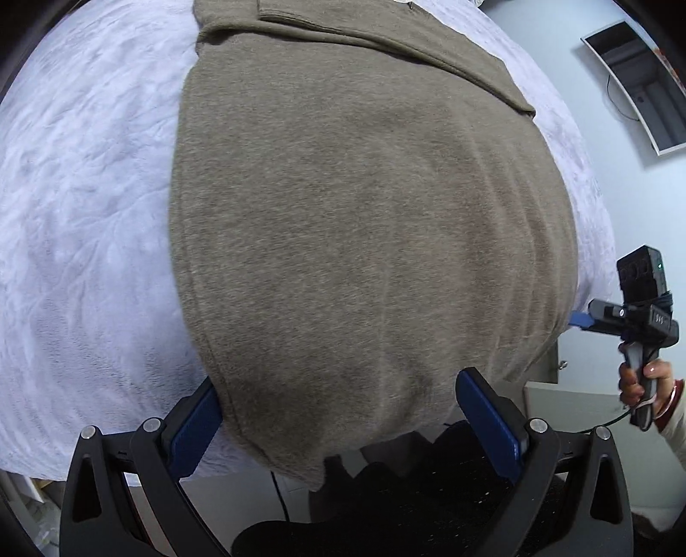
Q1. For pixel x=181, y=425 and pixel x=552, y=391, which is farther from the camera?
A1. pixel x=552, y=391

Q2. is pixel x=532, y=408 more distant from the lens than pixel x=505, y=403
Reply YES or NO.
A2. YES

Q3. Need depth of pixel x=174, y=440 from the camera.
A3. about 5.7 cm

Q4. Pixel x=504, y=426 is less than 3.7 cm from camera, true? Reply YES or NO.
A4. NO

